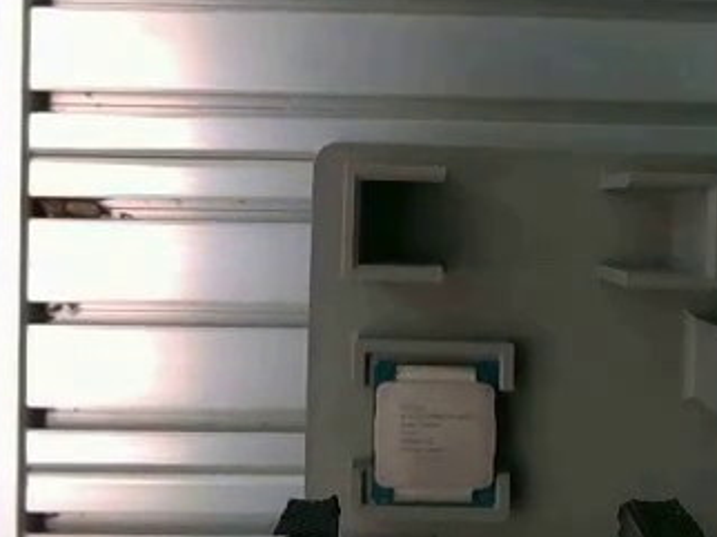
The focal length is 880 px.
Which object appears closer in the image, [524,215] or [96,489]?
[524,215]

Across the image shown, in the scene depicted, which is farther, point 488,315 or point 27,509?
point 27,509

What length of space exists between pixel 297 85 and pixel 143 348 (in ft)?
0.374

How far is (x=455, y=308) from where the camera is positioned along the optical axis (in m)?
0.327

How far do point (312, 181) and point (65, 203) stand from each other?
0.311ft

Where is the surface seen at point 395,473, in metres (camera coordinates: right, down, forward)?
(0.014, 0.072, 0.319)

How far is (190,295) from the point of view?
33.8 centimetres

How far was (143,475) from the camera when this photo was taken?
0.347 meters

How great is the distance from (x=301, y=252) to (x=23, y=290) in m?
0.106

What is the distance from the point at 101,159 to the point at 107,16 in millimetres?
53

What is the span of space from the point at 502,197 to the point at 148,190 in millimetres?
132

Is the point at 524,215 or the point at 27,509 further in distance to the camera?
the point at 27,509

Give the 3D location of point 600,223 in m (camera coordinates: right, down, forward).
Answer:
(0.090, -0.017, 0.322)

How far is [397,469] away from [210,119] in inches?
5.71

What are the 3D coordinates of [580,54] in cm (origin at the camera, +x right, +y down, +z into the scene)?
(8.4, -8.1, 32.2)

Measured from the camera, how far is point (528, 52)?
323mm

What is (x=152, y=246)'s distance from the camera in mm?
337

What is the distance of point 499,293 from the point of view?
325 mm

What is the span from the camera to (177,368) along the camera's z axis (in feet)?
1.119

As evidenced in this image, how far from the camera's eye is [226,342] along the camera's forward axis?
0.339 m

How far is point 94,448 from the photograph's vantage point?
0.346 m
